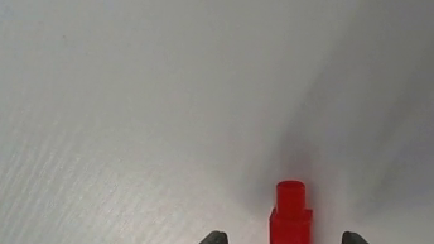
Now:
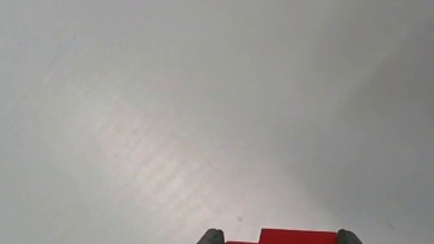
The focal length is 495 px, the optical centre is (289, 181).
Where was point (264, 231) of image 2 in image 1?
moved
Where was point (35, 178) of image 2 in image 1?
out of view
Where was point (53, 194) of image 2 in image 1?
out of view
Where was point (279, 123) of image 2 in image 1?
out of view
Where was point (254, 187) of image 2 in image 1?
out of view
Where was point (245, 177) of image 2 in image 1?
out of view
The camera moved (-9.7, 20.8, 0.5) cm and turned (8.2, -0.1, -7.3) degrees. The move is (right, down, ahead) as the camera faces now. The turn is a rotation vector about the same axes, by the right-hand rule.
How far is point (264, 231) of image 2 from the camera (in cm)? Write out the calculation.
In image 1: it moved, so can't triangulate
Depth by eye ≈ 14.6 cm
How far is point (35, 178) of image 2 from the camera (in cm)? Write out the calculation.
In image 1: out of view, so can't triangulate
Depth by eye ≈ 21.3 cm
